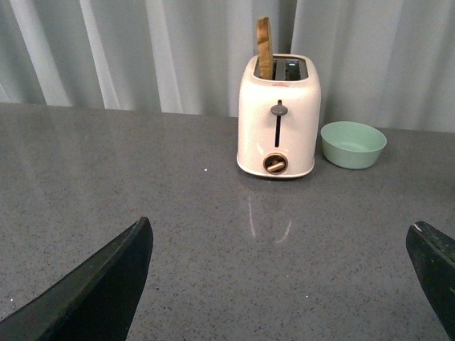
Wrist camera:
1. In the real world, how wide is the toaster at [278, 108]?
a) 25.2 centimeters
b) 51.2 centimeters
c) 12.4 centimeters
c)
2. Depth reading at the toaster at [278, 108]?
a) 45.3 centimeters
b) 132.9 centimeters
c) 77.6 centimeters
d) 26.4 centimeters
a)
3. From the camera, how far is the pale green bowl at [355, 138]?
a) 176.0 centimeters
b) 40.1 centimeters
c) 107.5 centimeters
d) 65.6 centimeters
d)
4. Between the toaster at [278, 108] and the pale green bowl at [355, 138], how far is it?
a) 46.5 centimeters
b) 27.0 centimeters
b)
